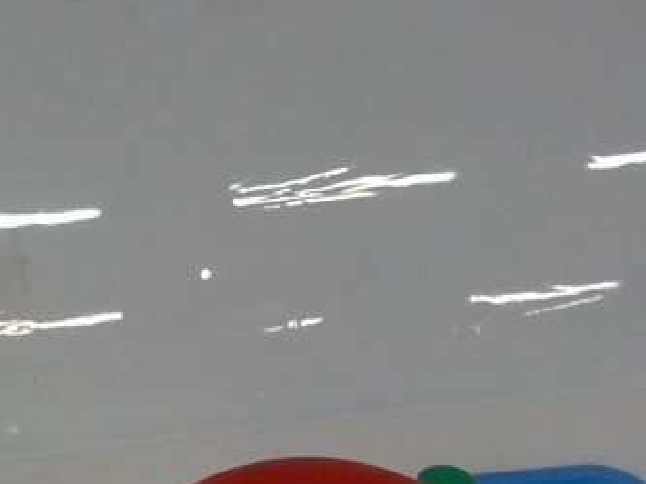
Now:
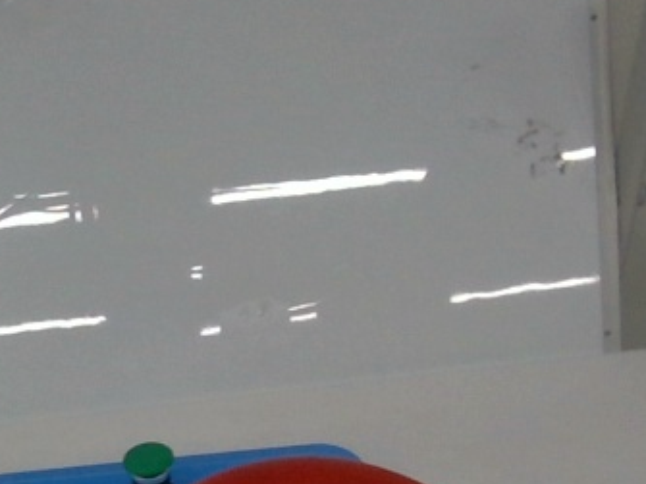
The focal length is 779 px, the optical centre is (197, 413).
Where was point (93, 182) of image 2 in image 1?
[307, 173]
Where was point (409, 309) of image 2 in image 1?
[631, 314]
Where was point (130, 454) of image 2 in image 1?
[425, 478]
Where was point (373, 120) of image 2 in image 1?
[606, 110]
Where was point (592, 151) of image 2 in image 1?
out of view
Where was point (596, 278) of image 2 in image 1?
out of view
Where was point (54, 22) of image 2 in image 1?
out of view
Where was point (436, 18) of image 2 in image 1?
out of view
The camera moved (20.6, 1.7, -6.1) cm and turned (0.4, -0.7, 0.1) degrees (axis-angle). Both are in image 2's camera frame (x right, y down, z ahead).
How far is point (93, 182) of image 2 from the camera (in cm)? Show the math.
In image 1: (307, 173)
Lens distortion: small
With the camera's turn undone = (307, 173) rotated by (-0.4, 0.7, -0.1) degrees = (316, 178)
Disparity in x = 316 - 93 = 223 px
Pixels from centre = 316 - 197 = 119 px
Depth = (focal length * move right - pixels from centre * move ahead) / disparity = (779 * 20.6 - 119 * (-6.1)) / 223 = (16047.4 - (-725.9)) / 223 = 16773.3 / 223 = 75.2 cm
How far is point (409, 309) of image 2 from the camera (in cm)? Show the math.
In image 1: (631, 314)
Lens distortion: small
With the camera's turn undone = (631, 314) rotated by (-0.4, 0.7, -0.1) degrees = (643, 318)
Disparity in x = 643 - 409 = 234 px
Pixels from centre = 643 - 197 = 446 px
Depth = (focal length * move right - pixels from centre * move ahead) / disparity = (779 * 20.6 - 446 * (-6.1)) / 234 = (16047.4 - (-2720.6)) / 234 = 18768 / 234 = 80.2 cm
